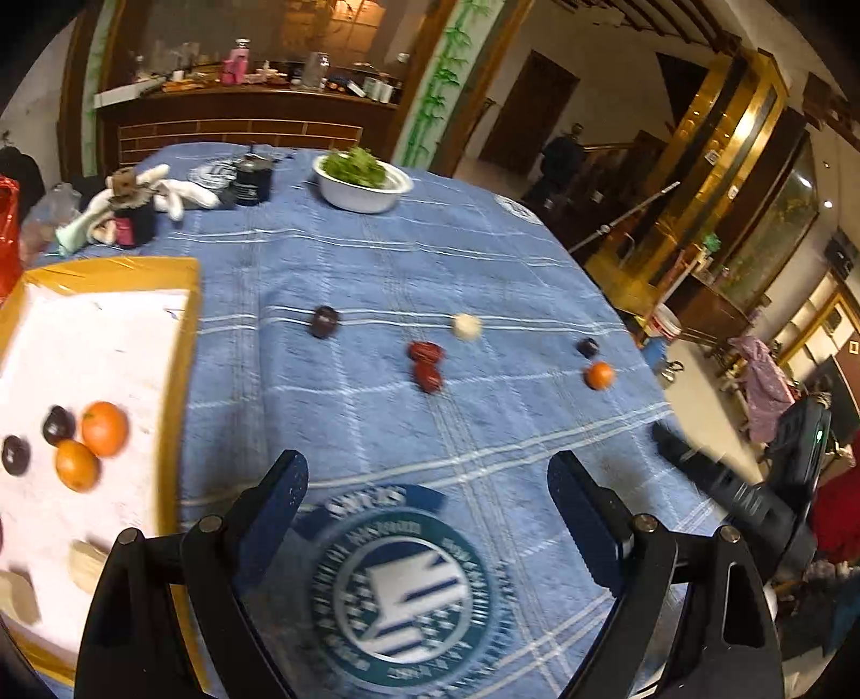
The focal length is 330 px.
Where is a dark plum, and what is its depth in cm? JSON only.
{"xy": [324, 320], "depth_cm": 25.9}
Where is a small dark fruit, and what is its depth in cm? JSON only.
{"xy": [587, 347], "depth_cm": 38.9}
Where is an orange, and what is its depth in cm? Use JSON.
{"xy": [600, 376], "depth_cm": 34.3}
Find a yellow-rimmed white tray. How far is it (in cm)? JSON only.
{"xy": [180, 344], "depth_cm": 17.8}
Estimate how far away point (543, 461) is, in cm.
26.4
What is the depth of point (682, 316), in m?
2.171
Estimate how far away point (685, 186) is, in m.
1.358
